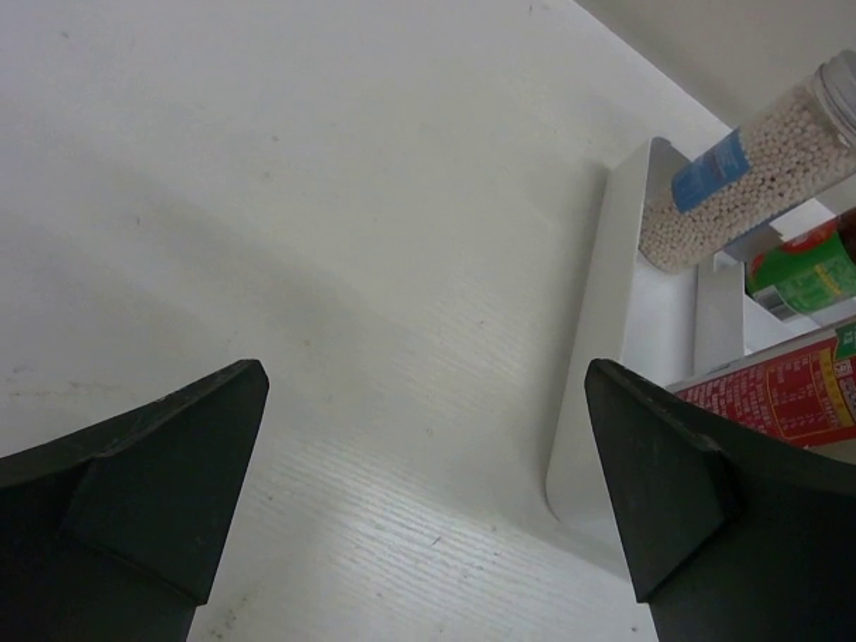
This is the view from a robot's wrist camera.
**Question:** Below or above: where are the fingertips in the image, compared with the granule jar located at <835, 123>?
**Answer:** In the image, the fingertips are below the granule jar located at <835, 123>.

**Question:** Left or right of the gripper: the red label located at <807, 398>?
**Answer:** To grasp the red label located at <807, 398>, the jaws have to slide right.

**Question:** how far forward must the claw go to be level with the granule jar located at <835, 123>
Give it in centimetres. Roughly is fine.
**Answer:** Along where the gripper points, the separation between its tips and the granule jar located at <835, 123> is 17 centimetres.

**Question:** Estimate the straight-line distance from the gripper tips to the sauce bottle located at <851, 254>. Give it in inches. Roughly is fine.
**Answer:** The gap between the jaw tips and the sauce bottle located at <851, 254> is about 13 inches.

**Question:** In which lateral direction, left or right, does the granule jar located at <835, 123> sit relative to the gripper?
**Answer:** Aligning the TCP with the granule jar located at <835, 123> requires a shift to the right.

